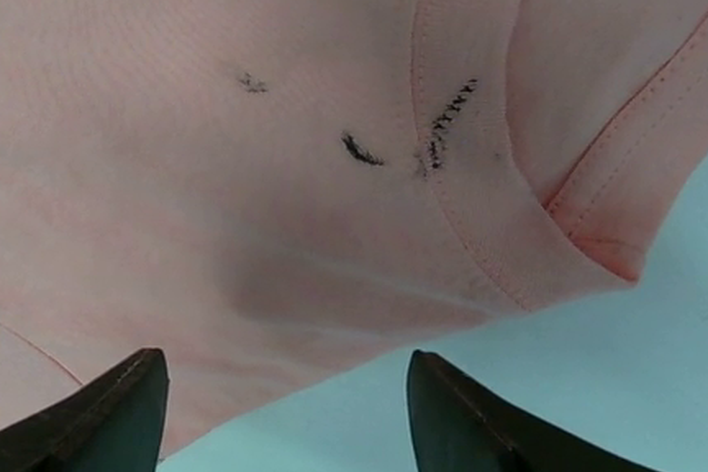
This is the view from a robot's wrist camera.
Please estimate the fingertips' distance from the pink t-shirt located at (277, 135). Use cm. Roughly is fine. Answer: 5 centimeters
